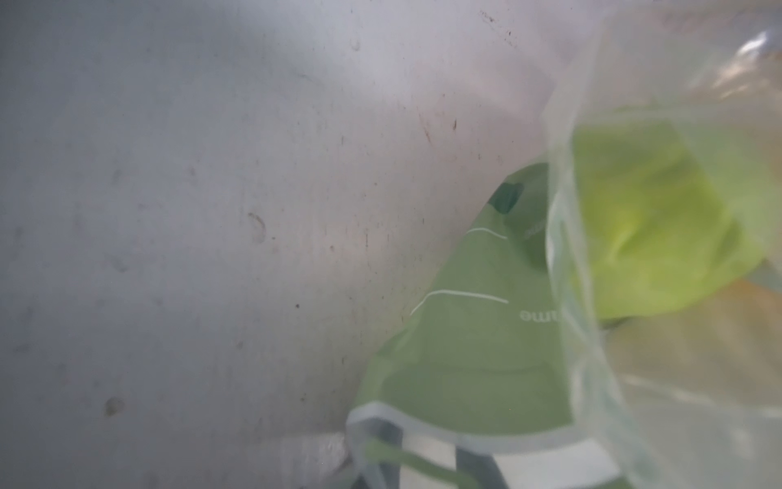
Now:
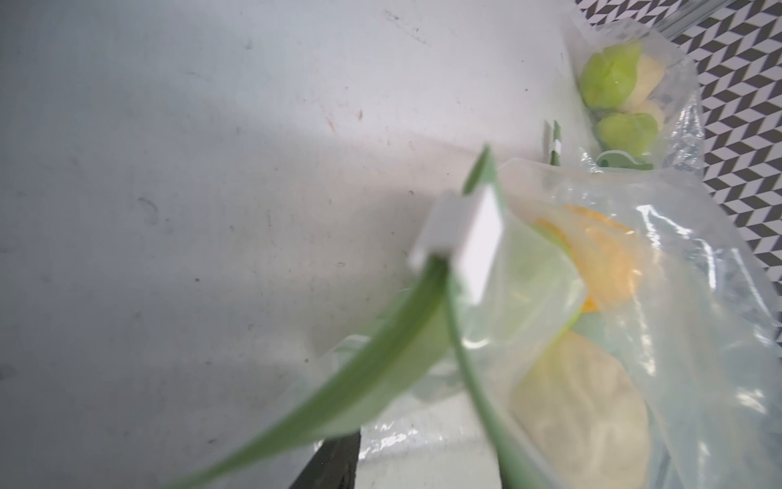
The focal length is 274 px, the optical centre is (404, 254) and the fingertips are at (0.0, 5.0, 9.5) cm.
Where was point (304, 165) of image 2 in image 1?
[401, 180]
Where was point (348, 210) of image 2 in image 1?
[439, 231]
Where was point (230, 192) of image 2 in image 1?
[332, 208]
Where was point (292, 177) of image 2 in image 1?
[390, 192]
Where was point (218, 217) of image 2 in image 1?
[319, 236]
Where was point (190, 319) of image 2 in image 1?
[288, 350]
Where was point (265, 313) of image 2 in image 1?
[358, 345]
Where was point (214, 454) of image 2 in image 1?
out of view
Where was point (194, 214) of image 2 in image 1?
[298, 233]
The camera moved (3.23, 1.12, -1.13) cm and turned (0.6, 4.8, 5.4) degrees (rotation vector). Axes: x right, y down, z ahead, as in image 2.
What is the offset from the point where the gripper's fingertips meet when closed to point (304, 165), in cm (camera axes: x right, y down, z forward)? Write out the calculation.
Match in image 1: (401, 180)
Lens distortion: small
Corrected for the turn = (401, 180) rotated by (-0.6, -4.8, -5.4) degrees = (371, 184)
Shift in x = 371 - 304 = 67 px
Pixels from centre = 371 - 404 = -33 px
Depth = (focal length × move right - pixels from centre × move ahead) / shift = (274 × 3.23 - (-33) × (-1.13)) / 67 = (885.02 - 37.29) / 67 = 847.73 / 67 = 12.7 cm
Right of the camera ≈ -4.7 cm
Down from the camera ≈ -3.9 cm
Offset = (right, down, depth) - fingertips = (-4.7, -3.9, 12.7) - (0.0, 5.0, 9.5) = (-4.7, -8.9, 3.2) cm
If I closed now, would that point be between the fingertips? no
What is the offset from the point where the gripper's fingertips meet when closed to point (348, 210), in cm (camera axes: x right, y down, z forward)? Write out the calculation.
Match in image 1: (439, 231)
Lens distortion: small
Corrected for the turn = (439, 231) rotated by (-0.6, -4.8, -5.4) degrees = (414, 232)
Shift in x = 414 - 348 = 66 px
Pixels from centre = 414 - 404 = 10 px
Depth = (focal length × move right - pixels from centre × move ahead) / shift = (274 × 3.23 - 10 × (-1.13)) / 66 = (885.02 - (-11.3)) / 66 = 896.32 / 66 = 13.6 cm
Right of the camera ≈ -2.8 cm
Down from the camera ≈ -2.0 cm
Offset = (right, down, depth) - fingertips = (-2.8, -2.0, 13.6) - (0.0, 5.0, 9.5) = (-2.8, -7.0, 4.1) cm
If I closed now, would that point be between the fingertips? no
